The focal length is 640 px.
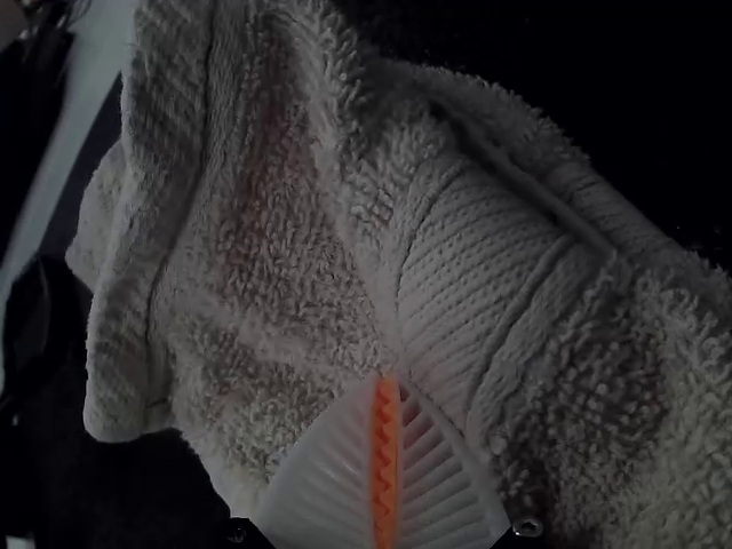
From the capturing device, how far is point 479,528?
9.6cm

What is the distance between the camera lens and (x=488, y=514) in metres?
0.097

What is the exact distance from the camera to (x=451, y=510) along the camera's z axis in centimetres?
9.9

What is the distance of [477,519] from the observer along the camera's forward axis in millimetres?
97

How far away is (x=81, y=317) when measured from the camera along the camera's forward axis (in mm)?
278
